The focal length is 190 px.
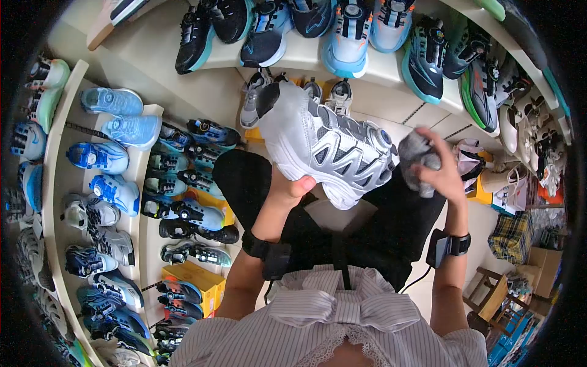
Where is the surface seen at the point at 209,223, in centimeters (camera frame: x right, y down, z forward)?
(-32.6, 14.0, 68.2)

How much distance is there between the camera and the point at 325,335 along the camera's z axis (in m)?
0.16

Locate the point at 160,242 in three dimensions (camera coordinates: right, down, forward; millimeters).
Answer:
(-662, 275, 745)

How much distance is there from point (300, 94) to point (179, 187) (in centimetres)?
74.6

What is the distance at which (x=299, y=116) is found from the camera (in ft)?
0.52

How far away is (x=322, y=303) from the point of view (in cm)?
19.5

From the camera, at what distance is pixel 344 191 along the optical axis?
10.75 inches

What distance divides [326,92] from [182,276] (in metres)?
1.13

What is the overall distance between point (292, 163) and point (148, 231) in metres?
0.86

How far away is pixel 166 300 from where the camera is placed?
2.064ft

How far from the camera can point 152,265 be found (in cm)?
69.9

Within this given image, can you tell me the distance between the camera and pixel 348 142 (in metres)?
0.19

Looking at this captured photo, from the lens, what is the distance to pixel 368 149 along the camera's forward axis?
0.20m

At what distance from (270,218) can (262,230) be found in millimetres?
26

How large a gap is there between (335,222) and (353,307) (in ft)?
1.07

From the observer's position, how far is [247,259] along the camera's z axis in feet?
0.95

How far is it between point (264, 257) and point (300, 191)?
5.75 inches

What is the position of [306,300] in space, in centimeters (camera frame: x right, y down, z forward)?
(1.7, 13.6, 19.8)
